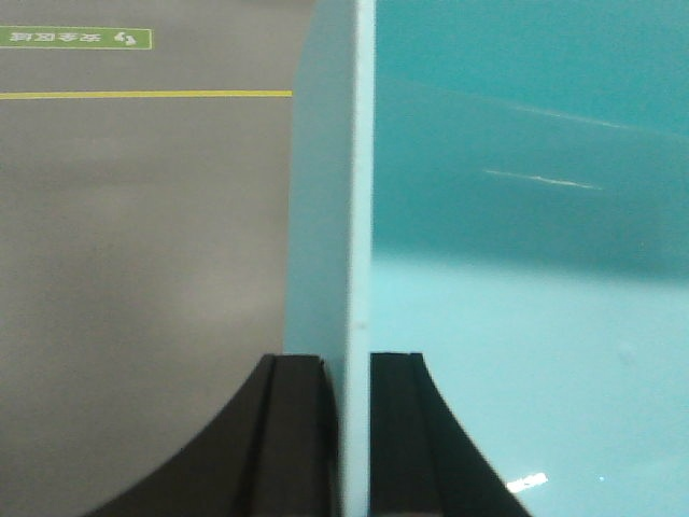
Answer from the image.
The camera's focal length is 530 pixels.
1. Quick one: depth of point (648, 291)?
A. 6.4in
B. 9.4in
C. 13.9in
B
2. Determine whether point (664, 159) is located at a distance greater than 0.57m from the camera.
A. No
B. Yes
A
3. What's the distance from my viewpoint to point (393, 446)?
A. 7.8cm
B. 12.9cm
A
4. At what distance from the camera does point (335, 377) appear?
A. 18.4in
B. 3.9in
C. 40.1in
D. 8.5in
B
